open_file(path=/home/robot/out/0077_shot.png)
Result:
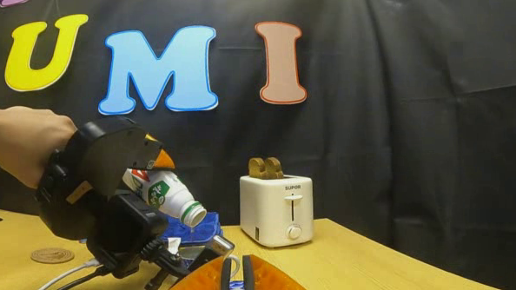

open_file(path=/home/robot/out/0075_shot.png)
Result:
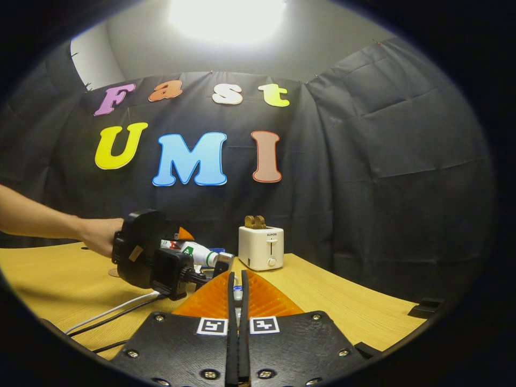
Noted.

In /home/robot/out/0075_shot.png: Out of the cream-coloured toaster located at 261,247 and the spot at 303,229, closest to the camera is the cream-coloured toaster located at 261,247.
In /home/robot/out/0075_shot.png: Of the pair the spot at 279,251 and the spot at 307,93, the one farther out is the spot at 307,93.
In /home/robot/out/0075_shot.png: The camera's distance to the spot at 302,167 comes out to 34 in.
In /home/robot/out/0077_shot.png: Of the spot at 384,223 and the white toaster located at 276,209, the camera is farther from the spot at 384,223.
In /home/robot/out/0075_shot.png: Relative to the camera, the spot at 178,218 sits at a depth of 28 in.
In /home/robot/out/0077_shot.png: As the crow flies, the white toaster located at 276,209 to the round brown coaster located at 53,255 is 18 in.
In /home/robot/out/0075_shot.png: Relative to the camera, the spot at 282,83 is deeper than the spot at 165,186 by 12 in.
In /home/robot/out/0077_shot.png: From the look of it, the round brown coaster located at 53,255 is 15 in from the camera.
